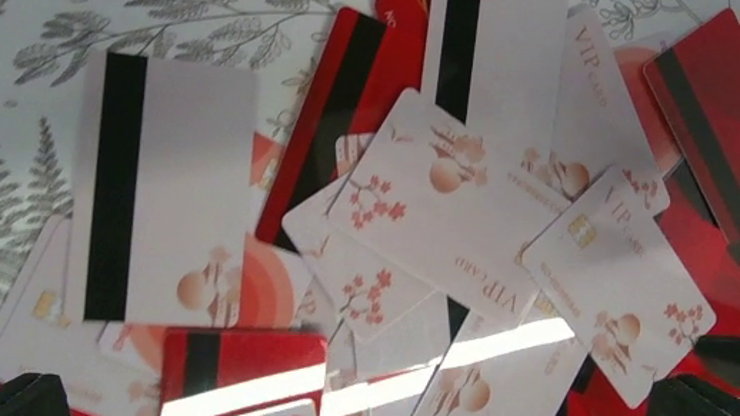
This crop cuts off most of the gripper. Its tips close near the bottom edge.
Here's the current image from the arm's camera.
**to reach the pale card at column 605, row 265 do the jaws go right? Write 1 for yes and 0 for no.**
1

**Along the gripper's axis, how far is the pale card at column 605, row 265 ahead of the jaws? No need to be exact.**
Around 5 inches to go.

